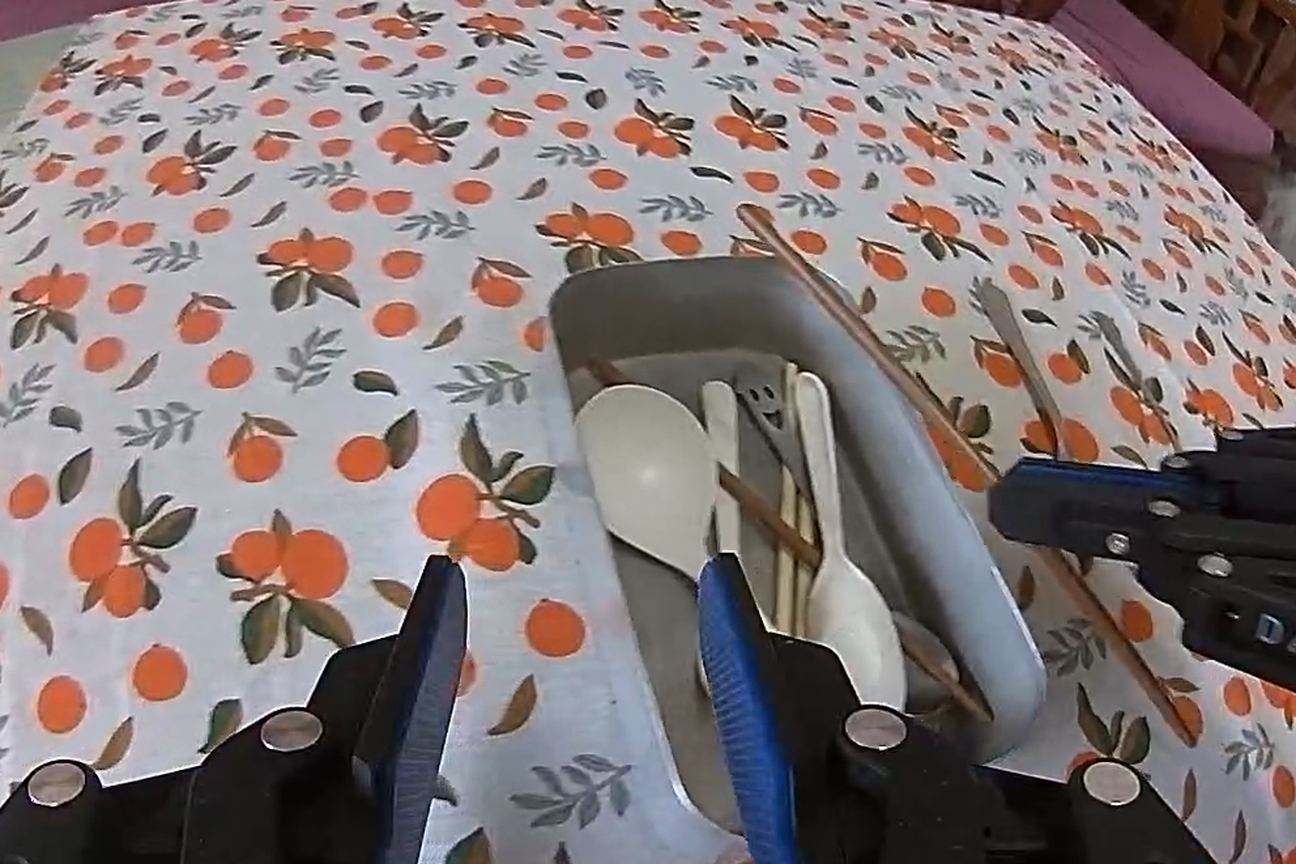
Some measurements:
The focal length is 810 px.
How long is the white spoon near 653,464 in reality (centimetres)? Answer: Approximately 7.2 centimetres.
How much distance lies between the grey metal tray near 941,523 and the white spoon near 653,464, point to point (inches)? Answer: Around 4.2 inches, point to point.
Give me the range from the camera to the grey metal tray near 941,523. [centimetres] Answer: It's 26.0 centimetres away.
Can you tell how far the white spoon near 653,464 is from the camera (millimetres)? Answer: That's 287 millimetres.
